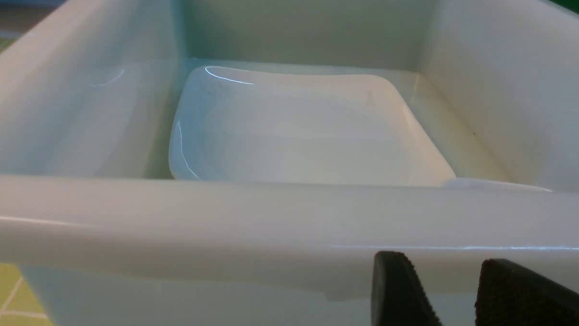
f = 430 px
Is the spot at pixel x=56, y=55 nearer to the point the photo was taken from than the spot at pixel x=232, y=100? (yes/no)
yes
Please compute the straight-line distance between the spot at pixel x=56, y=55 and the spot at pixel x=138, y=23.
approx. 0.145 metres
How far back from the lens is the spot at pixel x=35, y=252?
approx. 0.117 metres
